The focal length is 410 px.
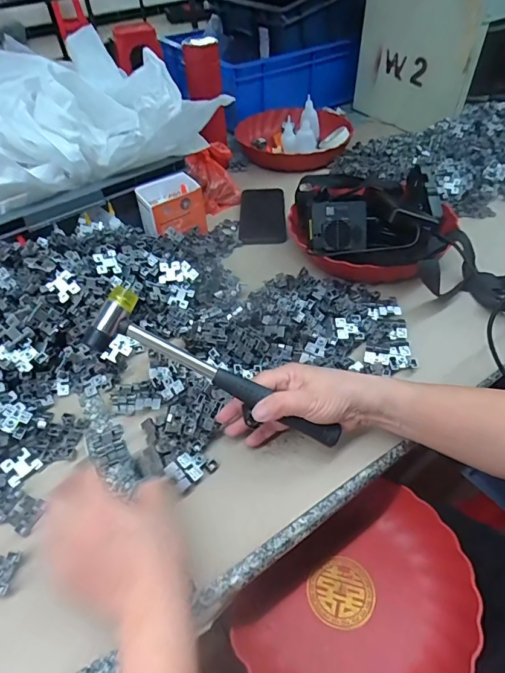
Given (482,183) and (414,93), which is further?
(414,93)

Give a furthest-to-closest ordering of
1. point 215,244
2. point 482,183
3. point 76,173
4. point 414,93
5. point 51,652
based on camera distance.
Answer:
point 414,93 → point 482,183 → point 215,244 → point 76,173 → point 51,652

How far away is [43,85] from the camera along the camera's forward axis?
1.757ft

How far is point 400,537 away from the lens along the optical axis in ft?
1.56

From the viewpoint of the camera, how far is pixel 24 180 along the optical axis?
50.6 cm

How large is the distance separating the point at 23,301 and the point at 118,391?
14.8cm

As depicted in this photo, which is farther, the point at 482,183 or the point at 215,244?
the point at 482,183

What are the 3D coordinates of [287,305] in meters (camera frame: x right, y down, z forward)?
(0.044, -0.039, 0.514)

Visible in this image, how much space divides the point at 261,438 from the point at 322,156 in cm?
63.4

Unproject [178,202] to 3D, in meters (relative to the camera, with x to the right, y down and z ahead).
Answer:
(-0.110, -0.200, 0.607)

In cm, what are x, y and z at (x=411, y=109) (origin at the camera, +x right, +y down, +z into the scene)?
(38.2, -54.5, 98.3)

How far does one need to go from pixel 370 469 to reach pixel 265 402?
5.17 inches

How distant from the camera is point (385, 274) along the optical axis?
0.56 meters

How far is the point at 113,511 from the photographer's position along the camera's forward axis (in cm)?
29.6

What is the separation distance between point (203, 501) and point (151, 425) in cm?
9.7

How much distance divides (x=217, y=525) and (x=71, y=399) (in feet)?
0.74

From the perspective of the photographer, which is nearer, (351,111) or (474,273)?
(474,273)

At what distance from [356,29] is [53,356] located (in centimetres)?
111.5

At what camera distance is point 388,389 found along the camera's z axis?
379 millimetres

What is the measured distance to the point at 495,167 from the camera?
29.87 inches

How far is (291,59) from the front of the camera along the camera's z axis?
39.08 inches

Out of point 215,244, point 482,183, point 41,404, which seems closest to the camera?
point 41,404

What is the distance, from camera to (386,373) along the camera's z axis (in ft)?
1.56
